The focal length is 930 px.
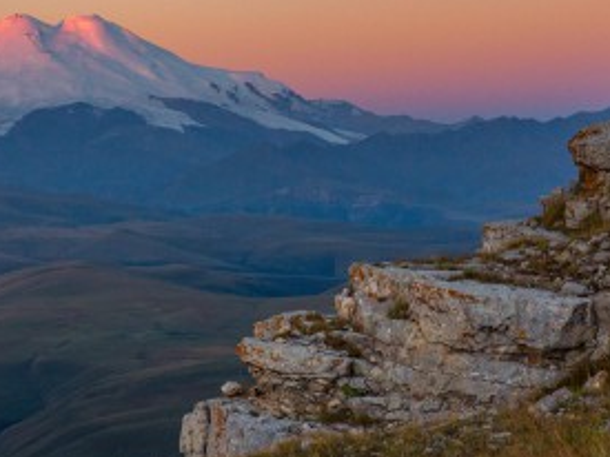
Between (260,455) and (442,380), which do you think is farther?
(442,380)

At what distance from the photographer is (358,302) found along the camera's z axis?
24434 mm

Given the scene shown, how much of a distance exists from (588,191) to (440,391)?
23.8 feet

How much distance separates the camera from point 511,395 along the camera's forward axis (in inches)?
788

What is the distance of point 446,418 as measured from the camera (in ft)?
61.6

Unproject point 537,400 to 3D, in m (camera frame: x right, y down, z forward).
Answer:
(4.34, 3.27, 18.57)

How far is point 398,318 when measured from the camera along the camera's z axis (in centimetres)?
2268

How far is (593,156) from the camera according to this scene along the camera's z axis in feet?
79.4

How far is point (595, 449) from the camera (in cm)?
797

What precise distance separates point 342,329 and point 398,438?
27.3 feet

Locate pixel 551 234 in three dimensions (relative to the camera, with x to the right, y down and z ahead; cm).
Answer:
(594, 15, 2414)

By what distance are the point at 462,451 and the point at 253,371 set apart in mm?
11467

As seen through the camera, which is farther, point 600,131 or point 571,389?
point 600,131

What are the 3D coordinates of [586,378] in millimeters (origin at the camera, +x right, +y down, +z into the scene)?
(5282, 2865, 18823)

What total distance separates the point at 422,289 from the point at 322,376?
10.4ft

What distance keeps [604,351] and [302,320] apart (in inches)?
335

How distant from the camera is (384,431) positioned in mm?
18332

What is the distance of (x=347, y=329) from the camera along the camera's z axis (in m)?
24.4

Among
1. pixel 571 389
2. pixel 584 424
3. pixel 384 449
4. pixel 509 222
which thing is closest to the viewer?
pixel 584 424

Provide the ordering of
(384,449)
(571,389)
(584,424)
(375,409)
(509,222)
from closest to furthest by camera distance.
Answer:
(584,424) → (384,449) → (571,389) → (375,409) → (509,222)

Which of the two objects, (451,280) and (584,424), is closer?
(584,424)

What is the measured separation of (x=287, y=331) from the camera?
2486 cm

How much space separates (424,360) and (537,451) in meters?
10.7
